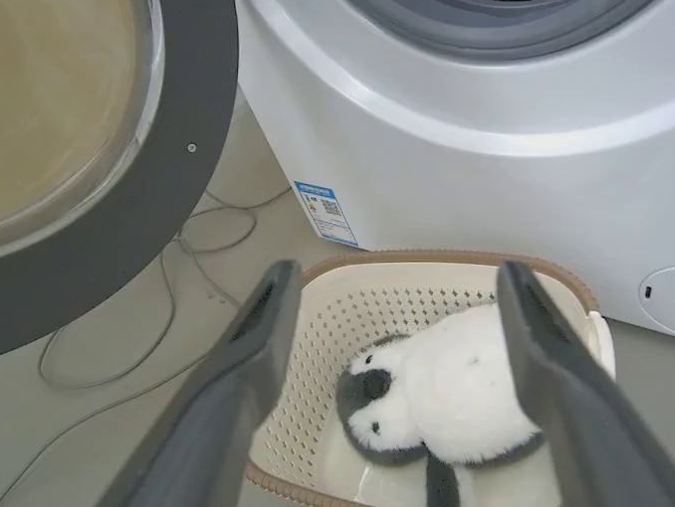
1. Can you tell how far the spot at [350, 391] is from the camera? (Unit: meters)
From the viewpoint of this photo, the spot at [350, 391] is 0.480m away.
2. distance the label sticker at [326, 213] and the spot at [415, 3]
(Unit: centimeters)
The distance separating the label sticker at [326, 213] and the spot at [415, 3] is roughly 32.6cm.
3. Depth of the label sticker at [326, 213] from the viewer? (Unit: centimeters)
The range from the camera to the label sticker at [326, 213] is 68.0cm.
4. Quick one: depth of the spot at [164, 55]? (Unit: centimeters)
From where the picture was taken, the spot at [164, 55] is about 41.9cm away.
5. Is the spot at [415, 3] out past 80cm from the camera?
No.
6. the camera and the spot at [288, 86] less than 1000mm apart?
Yes.
